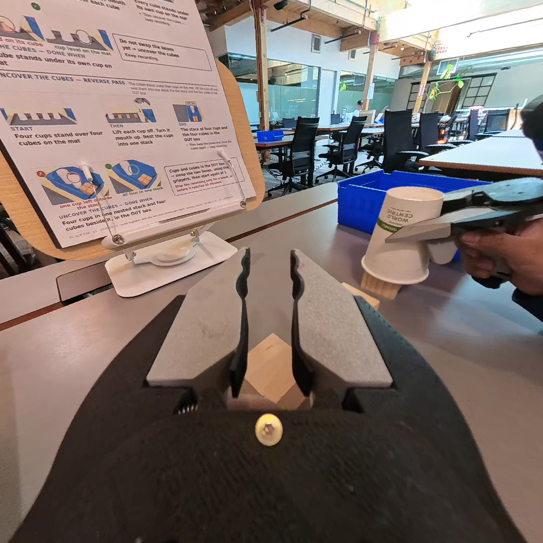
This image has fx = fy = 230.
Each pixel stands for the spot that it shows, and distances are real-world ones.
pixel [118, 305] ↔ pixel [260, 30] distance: 6606 millimeters
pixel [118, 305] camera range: 348 millimeters
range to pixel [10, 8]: 225 millimeters
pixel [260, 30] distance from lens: 4677 millimeters
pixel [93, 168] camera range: 270 millimeters
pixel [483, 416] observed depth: 206 millimeters
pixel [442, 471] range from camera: 46 millimeters
